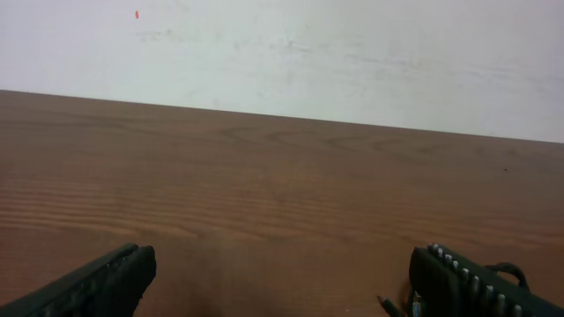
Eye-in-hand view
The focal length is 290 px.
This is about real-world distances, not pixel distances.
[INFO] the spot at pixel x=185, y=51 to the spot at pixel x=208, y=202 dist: 32 cm
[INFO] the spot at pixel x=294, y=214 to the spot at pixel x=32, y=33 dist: 56 cm
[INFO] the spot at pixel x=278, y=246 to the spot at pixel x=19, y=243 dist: 25 cm
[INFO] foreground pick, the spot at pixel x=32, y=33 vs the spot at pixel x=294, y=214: the spot at pixel x=294, y=214
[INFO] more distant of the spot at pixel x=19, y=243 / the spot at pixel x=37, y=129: the spot at pixel x=37, y=129
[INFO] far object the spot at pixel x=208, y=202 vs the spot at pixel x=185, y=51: the spot at pixel x=185, y=51
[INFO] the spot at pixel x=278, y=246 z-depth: 31 cm
